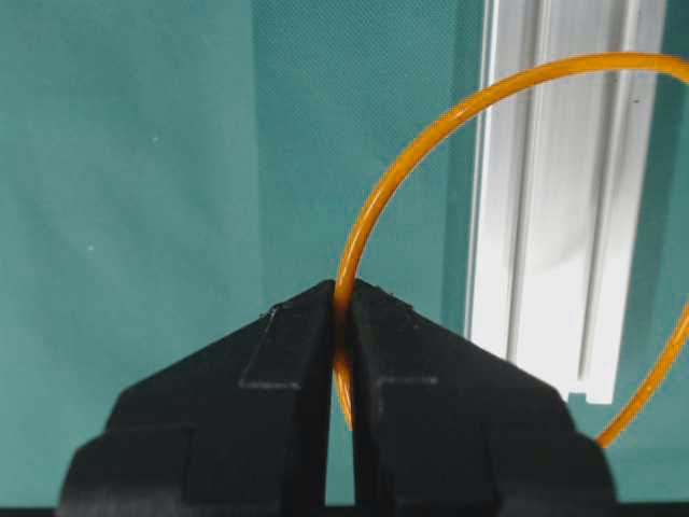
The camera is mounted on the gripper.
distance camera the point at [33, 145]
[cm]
30.2
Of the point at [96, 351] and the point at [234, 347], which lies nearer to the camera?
point at [234, 347]
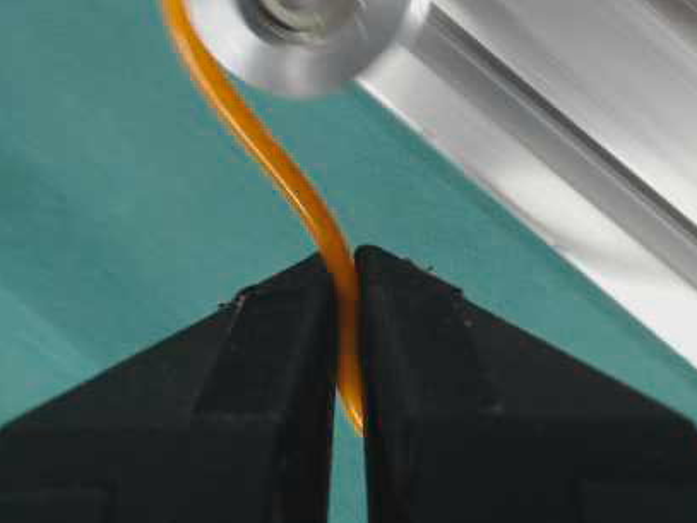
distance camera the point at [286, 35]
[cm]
15.3
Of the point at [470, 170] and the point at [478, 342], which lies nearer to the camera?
point at [478, 342]
